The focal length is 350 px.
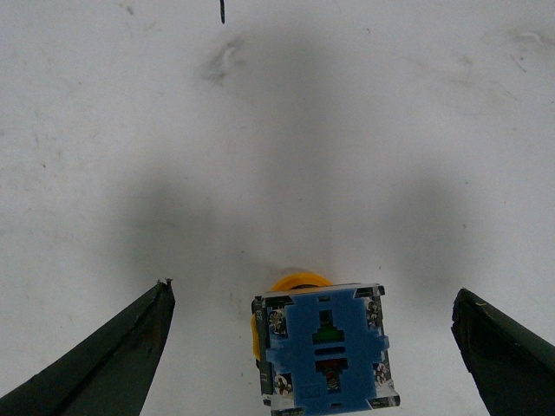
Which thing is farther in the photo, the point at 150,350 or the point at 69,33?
the point at 69,33

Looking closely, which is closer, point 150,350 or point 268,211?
point 150,350

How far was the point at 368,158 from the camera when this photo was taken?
0.573 feet

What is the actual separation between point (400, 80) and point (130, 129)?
14.3 centimetres

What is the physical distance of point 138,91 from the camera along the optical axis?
178 millimetres

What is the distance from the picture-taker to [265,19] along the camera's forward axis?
0.189 metres

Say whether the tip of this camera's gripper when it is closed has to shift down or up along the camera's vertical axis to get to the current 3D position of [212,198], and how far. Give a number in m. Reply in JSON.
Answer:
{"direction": "up", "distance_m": 0.029}

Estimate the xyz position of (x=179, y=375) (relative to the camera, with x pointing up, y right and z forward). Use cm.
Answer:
(-7.2, -4.3, 15.1)

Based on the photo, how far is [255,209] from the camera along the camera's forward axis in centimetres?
16.7

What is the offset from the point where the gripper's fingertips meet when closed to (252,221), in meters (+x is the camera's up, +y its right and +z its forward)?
(0.017, -0.021, 0.064)

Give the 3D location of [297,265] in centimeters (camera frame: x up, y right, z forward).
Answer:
(-2.5, 0.9, 16.3)

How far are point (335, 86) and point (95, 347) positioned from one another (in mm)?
161

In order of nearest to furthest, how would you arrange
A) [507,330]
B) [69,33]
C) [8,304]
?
[507,330]
[8,304]
[69,33]

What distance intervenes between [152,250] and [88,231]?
3.2 cm

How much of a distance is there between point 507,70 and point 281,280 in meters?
0.168

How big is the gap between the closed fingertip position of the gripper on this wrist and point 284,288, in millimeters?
59

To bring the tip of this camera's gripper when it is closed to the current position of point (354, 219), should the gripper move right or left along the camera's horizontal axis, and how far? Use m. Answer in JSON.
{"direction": "right", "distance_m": 0.028}

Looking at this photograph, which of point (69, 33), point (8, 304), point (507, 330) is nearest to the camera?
point (507, 330)

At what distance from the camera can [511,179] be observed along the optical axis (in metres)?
0.175

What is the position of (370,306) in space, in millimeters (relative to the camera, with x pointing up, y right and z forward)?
(-25, 24, 91)

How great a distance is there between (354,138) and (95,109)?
0.435 feet

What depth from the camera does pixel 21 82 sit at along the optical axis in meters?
0.177

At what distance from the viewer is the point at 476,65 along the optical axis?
188mm

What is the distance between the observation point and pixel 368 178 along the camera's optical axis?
0.566 ft

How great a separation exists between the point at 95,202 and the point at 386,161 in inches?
5.68

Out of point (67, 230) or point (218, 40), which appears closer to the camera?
point (67, 230)

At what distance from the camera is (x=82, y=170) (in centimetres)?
16.8
